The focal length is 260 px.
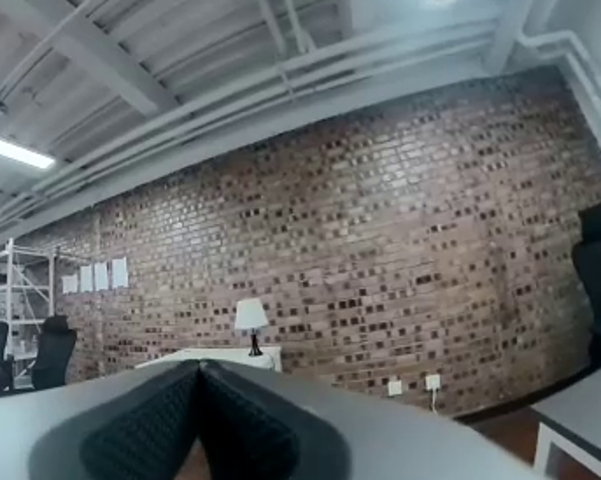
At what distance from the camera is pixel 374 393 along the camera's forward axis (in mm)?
1701

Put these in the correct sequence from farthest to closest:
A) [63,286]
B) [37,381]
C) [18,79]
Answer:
[63,286], [37,381], [18,79]

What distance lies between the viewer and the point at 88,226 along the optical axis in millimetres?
2210

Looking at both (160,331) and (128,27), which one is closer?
(128,27)

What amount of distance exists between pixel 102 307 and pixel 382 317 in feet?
8.044

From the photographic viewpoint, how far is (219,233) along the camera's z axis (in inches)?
78.55

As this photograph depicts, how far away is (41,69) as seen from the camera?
1.029m

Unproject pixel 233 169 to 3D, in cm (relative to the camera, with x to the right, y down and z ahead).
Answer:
(-52.0, -58.2, 205.3)

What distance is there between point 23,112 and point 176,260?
194.9cm

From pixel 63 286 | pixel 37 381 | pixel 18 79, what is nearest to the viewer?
pixel 18 79

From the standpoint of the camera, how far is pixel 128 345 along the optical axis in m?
1.960

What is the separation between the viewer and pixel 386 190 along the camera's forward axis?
6.172 ft

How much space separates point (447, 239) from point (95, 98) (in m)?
2.850

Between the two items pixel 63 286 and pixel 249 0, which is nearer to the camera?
pixel 249 0

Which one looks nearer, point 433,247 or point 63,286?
point 433,247

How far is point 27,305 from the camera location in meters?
2.078

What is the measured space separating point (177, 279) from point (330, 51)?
2028mm

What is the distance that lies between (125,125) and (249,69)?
1.288 m

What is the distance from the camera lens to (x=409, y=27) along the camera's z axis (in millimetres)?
1476

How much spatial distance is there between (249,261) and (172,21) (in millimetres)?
1784

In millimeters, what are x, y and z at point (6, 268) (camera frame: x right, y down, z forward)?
(-4385, 569, 2368)

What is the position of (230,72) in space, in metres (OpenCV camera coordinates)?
(-0.490, -1.372, 1.864)

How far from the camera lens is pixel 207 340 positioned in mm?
1888
